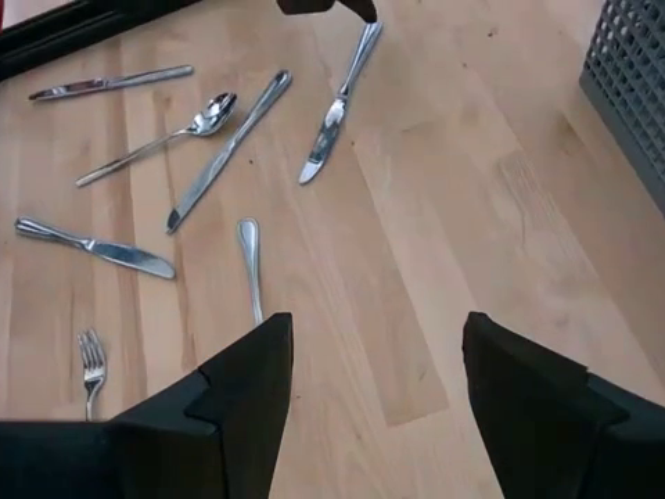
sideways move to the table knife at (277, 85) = left: 8 centimeters
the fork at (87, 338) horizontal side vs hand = left
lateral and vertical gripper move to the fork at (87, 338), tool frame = left: 24 centimeters; down: 16 centimeters
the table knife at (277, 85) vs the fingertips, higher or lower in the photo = higher
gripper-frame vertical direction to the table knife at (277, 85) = up
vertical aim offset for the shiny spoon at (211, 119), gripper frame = up: 2 centimeters
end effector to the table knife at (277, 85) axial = 42 centimeters
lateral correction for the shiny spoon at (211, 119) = left: 15 centimeters
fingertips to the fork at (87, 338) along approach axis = 26 centimeters
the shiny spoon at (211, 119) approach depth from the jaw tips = 40 centimeters
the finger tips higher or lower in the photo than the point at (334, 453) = higher
